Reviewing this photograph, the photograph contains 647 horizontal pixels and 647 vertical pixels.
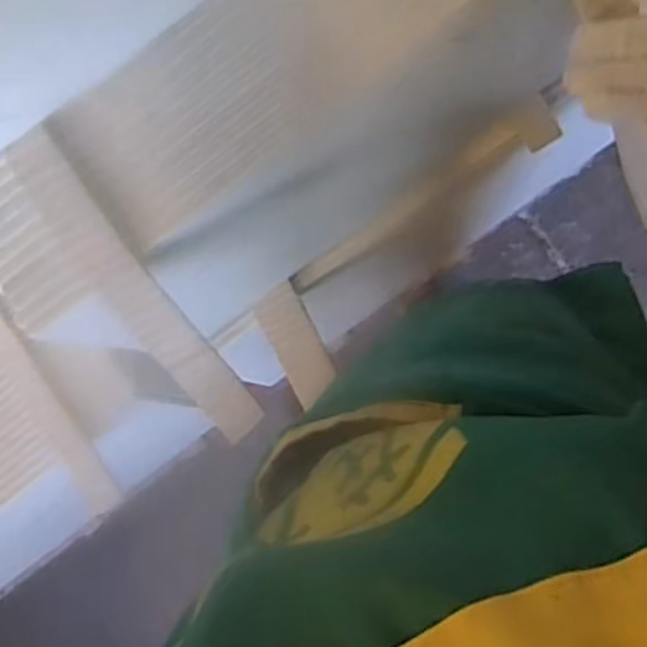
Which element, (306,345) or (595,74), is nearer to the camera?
(595,74)

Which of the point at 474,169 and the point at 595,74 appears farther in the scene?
the point at 474,169

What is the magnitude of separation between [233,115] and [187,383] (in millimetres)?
196

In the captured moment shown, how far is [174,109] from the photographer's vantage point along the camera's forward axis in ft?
1.70

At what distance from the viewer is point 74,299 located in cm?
54.2

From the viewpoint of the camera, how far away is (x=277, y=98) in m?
0.54

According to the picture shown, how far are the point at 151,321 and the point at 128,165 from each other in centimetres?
11.0

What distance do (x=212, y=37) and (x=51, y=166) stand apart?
0.458 feet

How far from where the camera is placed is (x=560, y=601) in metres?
0.22

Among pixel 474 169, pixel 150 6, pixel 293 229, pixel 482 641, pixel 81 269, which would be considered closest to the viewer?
pixel 482 641

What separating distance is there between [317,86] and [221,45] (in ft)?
0.24

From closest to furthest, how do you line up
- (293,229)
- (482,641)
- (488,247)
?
(482,641) → (293,229) → (488,247)

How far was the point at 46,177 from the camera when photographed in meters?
0.53

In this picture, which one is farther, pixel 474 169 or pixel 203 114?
pixel 474 169

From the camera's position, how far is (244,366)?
834 millimetres

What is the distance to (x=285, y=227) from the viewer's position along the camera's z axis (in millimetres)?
693

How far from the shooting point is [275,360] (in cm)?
84.9

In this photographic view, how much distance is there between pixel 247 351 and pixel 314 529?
476 mm

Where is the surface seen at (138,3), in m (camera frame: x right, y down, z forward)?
(-0.115, -0.198, 0.477)

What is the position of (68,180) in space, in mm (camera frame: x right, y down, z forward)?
(-175, -98, 525)

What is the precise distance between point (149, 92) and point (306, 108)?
0.11m

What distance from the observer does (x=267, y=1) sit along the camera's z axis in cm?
51.1

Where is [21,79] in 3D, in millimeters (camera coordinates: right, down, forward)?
(-181, -146, 459)
